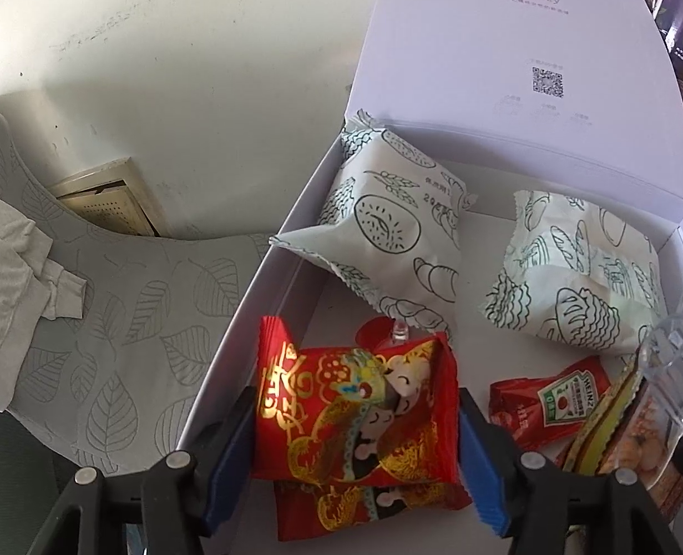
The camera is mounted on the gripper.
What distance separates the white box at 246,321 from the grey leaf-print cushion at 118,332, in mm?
542mm.
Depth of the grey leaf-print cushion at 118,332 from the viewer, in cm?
50.7cm.
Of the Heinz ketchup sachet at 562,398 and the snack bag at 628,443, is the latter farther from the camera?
Nope.
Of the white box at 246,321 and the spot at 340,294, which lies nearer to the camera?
The white box at 246,321.
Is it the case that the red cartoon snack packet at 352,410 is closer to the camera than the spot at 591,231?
Yep.
